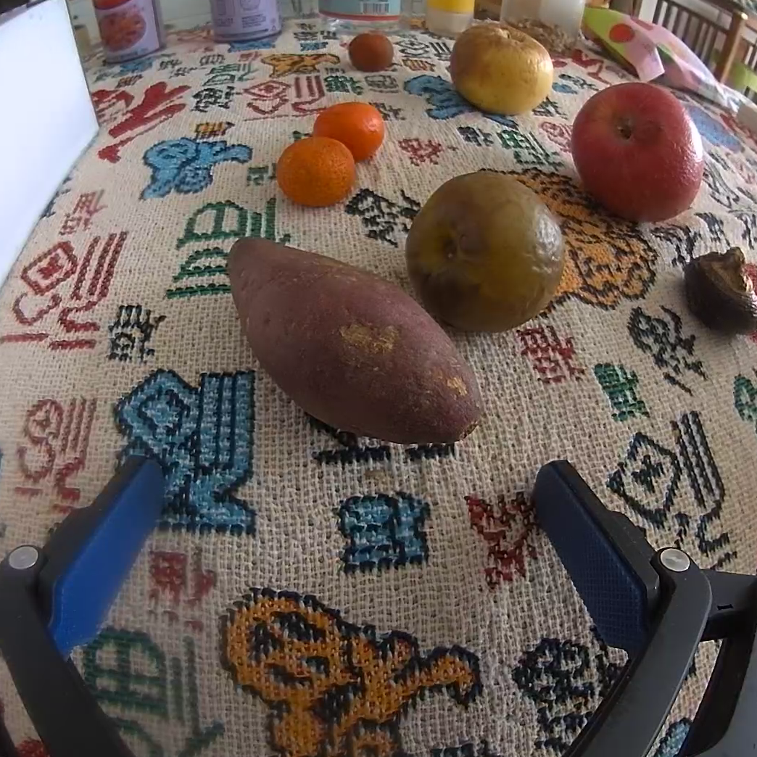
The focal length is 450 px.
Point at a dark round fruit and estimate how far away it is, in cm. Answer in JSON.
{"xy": [486, 246], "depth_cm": 11.3}
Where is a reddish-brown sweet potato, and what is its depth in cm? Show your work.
Location: (337, 335)
Edge pixels: (317, 418), (380, 279)
Size in pixels = sqrt((380 - 317)^2 + (418 - 279)^2) = 153 px
Actual size: about 3.6 cm
Depth = focal length * actual size / size in pixels = 450 * 3.6 / 153 = 10.6 cm
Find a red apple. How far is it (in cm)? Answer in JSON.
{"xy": [635, 145], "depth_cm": 14.7}
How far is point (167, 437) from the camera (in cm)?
12.1
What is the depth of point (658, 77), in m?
0.34
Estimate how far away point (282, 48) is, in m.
0.32
